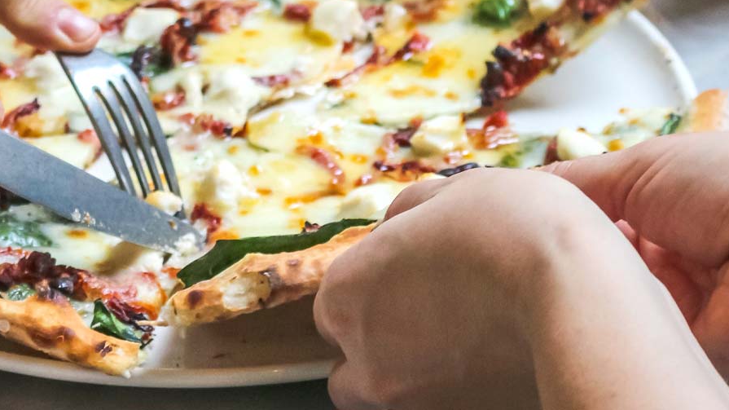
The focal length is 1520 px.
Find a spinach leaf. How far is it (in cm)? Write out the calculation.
Position in the image: (258, 244)
Edges: (178, 275), (373, 222)
Size in the image = sqrt((373 - 178)**2 + (275 - 222)**2) = 202 px
Real size ~ 6.1 cm
Depth = focal length * real size / size in the image = 1520 * 6.1 / 202 = 45.9 cm
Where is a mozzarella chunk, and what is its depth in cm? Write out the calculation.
Position in the image: (232, 95)
Edges: (187, 96), (266, 88)
Size in the image = sqrt((266 - 187)**2 + (96 - 88)**2) = 79 px
Real size ~ 2.9 cm
Depth = focal length * real size / size in the image = 1520 * 2.9 / 79 = 55.8 cm
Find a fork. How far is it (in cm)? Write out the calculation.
Position in the image: (123, 117)
Edges: (85, 54), (178, 215)
Size in the image = sqrt((178 - 85)**2 + (215 - 54)**2) = 186 px
Real size ~ 6.4 cm
Depth = focal length * real size / size in the image = 1520 * 6.4 / 186 = 52.3 cm
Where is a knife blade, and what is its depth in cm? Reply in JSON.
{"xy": [45, 177], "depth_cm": 47.3}
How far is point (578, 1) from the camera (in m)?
0.581
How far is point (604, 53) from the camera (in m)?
0.600
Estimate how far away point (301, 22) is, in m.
0.612
